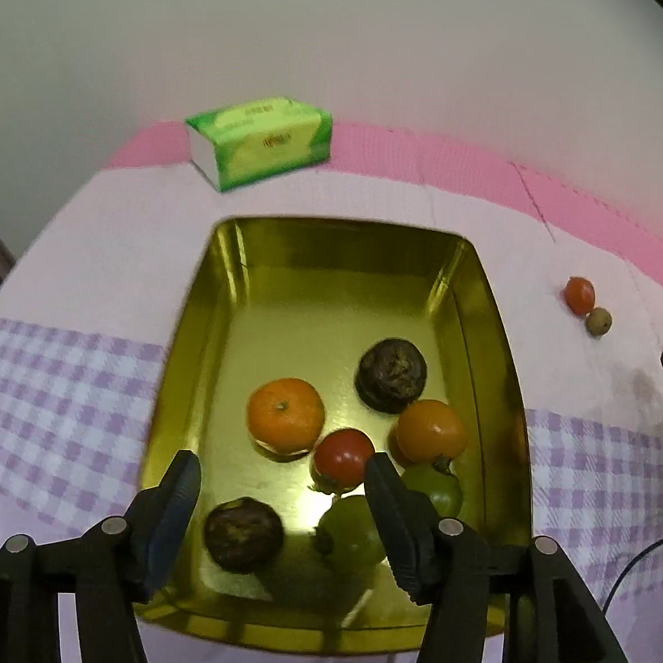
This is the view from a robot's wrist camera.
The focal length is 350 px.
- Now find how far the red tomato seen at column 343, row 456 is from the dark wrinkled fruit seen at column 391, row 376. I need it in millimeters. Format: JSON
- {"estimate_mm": 53}
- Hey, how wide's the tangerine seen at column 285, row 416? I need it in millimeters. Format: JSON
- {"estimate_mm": 39}
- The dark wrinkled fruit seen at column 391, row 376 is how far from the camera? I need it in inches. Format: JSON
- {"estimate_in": 7.1}
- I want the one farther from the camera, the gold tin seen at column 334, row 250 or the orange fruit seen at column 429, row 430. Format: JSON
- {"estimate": "gold tin"}
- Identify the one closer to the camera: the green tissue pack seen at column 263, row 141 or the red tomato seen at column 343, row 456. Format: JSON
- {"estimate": "red tomato"}
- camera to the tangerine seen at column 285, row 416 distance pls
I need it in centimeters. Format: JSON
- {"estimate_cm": 16.4}
